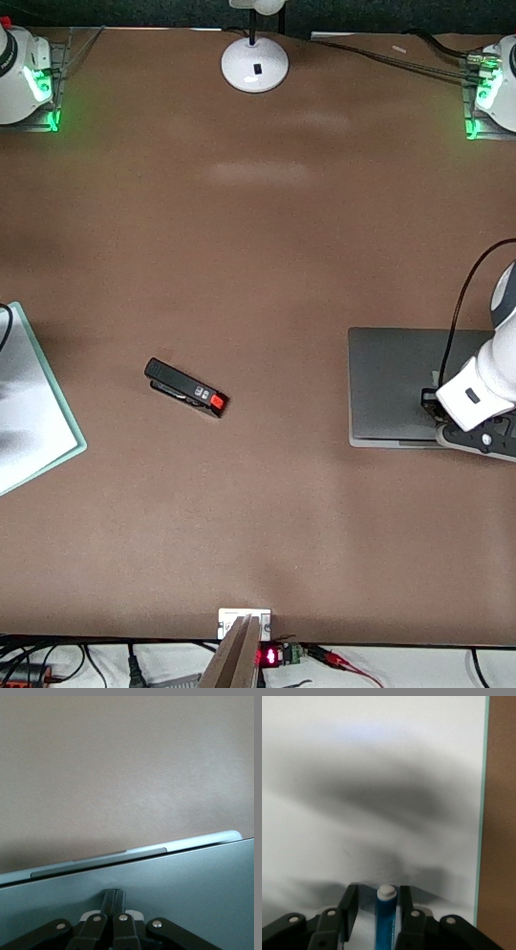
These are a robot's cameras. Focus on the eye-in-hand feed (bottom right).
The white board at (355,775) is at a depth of 138 mm.
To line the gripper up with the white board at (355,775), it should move 15 mm left and 95 mm up.
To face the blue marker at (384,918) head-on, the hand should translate 5 mm right and 8 mm down.
